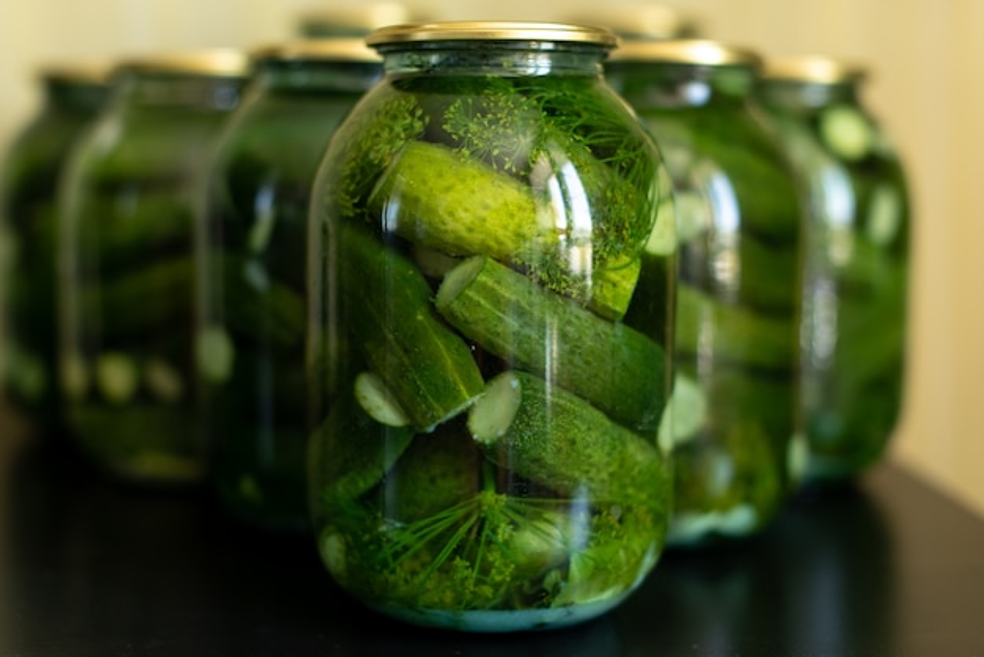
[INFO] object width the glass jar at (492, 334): 13.0 cm
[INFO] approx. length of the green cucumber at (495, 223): 9.7 cm
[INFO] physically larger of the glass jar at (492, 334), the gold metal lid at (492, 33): the glass jar
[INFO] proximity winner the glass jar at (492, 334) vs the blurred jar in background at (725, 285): the glass jar
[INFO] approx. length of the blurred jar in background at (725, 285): 20.6 cm
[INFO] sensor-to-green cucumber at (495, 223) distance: 86.3 cm
